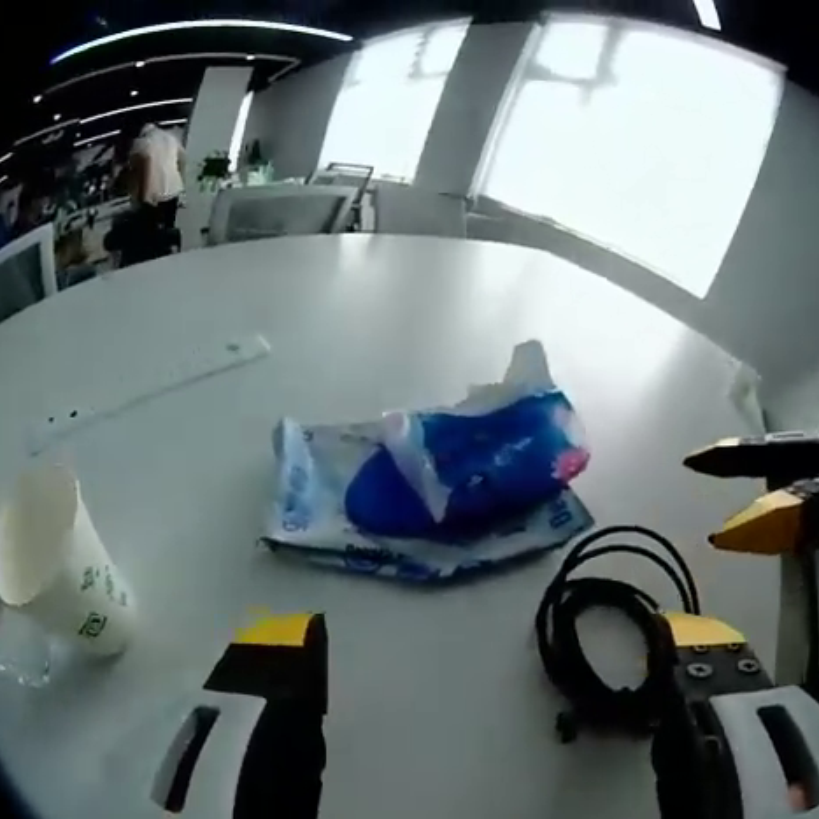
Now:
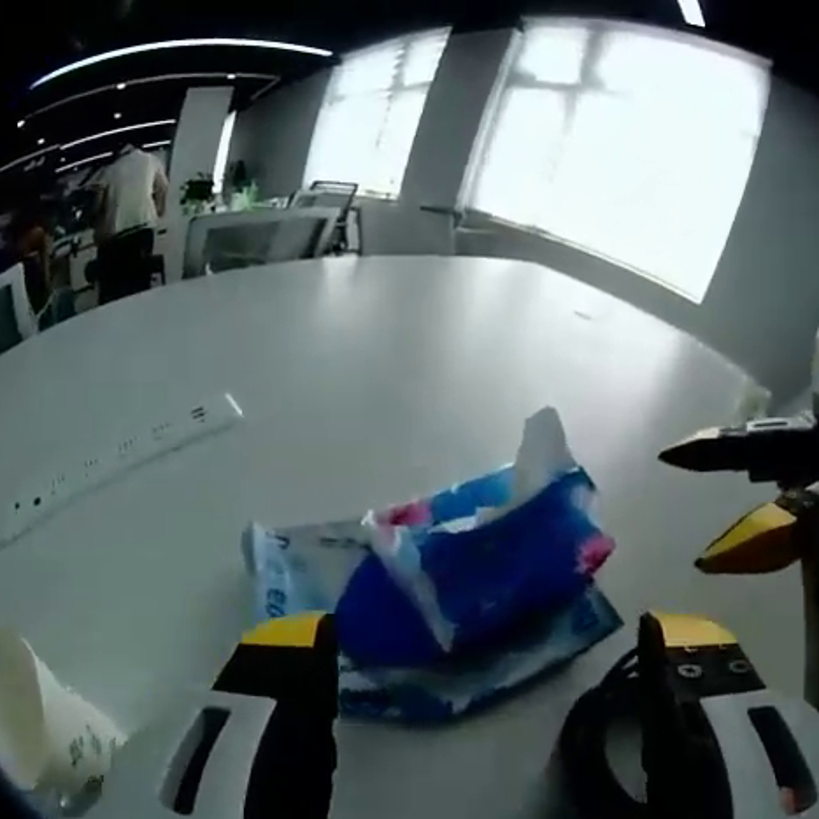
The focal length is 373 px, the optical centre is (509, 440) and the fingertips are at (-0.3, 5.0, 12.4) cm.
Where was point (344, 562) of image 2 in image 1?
[358, 454]
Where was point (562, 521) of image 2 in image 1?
[540, 432]
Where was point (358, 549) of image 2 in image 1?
[371, 445]
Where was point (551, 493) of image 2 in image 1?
[532, 406]
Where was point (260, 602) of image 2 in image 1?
[284, 477]
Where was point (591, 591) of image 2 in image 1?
[567, 495]
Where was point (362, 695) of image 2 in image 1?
[363, 552]
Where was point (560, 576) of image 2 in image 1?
[538, 478]
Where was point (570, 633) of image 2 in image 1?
[547, 527]
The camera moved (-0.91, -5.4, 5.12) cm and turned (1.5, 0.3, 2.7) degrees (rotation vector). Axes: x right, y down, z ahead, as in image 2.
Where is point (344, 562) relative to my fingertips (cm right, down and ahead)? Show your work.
Same point in image 1: (358, 454)
Lens distortion: too large to triangulate
Depth: about 20.8 cm
Right of the camera: about -10.3 cm
Down from the camera: about 7.6 cm
Offset = (right, down, depth) - fingertips = (-10.3, 7.6, 20.8) - (-0.3, 5.0, 12.4) = (-10.0, 2.6, 8.4) cm
Would closing now pinch that exact spot? no
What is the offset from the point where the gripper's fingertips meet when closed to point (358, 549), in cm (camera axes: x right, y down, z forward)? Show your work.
Same point in image 1: (371, 445)
Lens distortion: too large to triangulate
Depth: about 21.8 cm
Right of the camera: about -9.6 cm
Down from the camera: about 7.0 cm
Offset = (right, down, depth) - fingertips = (-9.6, 7.0, 21.8) - (-0.3, 5.0, 12.4) = (-9.3, 2.0, 9.4) cm
Would closing now pinch that exact spot? no
